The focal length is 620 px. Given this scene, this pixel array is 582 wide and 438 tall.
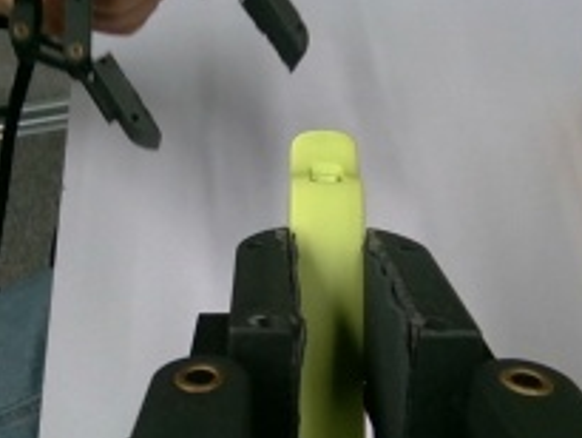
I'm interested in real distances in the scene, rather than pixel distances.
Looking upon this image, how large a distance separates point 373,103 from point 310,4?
0.339ft

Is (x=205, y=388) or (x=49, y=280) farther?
(x=49, y=280)

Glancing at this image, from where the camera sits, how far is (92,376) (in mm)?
316

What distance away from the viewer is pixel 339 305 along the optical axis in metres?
0.093

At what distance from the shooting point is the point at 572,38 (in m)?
0.405

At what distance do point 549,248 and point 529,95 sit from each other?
10.7 centimetres

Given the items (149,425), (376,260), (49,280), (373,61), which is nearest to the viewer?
(149,425)

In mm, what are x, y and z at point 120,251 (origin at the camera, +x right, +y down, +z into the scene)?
(-99, 19, 354)

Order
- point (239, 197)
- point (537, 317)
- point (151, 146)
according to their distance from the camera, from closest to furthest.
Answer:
1. point (151, 146)
2. point (537, 317)
3. point (239, 197)

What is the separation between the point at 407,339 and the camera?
7.3 centimetres

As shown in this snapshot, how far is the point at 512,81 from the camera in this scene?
393 mm

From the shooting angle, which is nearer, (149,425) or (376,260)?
(149,425)

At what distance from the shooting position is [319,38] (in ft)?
1.402

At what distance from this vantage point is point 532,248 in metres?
0.332

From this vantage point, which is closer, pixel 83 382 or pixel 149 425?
pixel 149 425

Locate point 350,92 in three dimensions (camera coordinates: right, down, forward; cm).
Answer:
(3.8, -8.1, 40.0)

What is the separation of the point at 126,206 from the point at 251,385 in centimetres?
31.4

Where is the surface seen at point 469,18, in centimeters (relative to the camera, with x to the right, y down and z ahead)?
(12.0, -13.5, 42.3)

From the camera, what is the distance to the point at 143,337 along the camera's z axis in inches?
12.80

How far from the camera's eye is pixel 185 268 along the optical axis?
1.131 ft

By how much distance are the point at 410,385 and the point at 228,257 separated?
0.279 m

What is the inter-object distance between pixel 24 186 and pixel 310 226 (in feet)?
3.969

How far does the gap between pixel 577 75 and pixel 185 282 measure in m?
0.271
